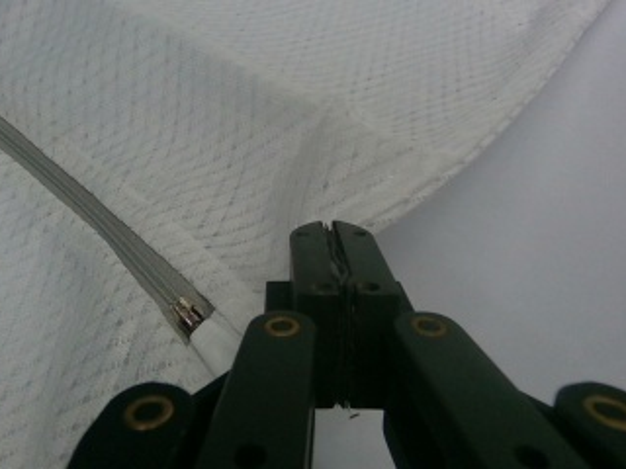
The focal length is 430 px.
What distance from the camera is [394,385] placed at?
2.90 inches

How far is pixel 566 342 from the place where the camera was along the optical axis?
16.4cm

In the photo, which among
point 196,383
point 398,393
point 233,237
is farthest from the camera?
point 233,237

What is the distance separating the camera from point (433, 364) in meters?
0.064

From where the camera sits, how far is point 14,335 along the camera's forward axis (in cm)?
13.8

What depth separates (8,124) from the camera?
0.593 feet

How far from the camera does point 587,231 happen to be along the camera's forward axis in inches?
7.30

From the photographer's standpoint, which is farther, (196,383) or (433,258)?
(433,258)

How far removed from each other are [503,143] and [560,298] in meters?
0.075

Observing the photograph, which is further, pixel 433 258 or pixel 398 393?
pixel 433 258

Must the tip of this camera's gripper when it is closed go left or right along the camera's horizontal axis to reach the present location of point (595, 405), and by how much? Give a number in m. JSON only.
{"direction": "right", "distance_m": 0.035}

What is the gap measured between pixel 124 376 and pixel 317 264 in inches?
2.83

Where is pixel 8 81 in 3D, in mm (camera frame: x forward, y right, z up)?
(190, -142, 72)

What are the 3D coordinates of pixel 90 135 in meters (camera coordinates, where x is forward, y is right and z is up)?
(0.181, -0.098, 0.044)

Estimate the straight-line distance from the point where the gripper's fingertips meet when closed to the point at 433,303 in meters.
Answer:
0.072

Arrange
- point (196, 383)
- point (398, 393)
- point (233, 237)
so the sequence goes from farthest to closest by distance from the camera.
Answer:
point (233, 237) > point (196, 383) > point (398, 393)

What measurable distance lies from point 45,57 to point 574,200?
0.816 feet

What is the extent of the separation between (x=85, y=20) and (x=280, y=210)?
132 millimetres

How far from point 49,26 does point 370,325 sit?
0.209 meters

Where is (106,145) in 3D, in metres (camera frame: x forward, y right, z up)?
(0.179, -0.090, 0.039)

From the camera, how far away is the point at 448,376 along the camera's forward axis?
0.061 m

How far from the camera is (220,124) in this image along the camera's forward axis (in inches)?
7.15

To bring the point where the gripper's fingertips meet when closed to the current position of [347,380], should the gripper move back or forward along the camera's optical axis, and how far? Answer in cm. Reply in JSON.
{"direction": "back", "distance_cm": 3.1}

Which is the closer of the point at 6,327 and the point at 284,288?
the point at 284,288

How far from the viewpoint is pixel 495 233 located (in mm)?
182

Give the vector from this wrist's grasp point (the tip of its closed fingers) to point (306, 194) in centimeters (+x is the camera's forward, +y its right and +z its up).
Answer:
(5.1, -0.6, 2.4)

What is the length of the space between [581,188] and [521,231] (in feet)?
0.130
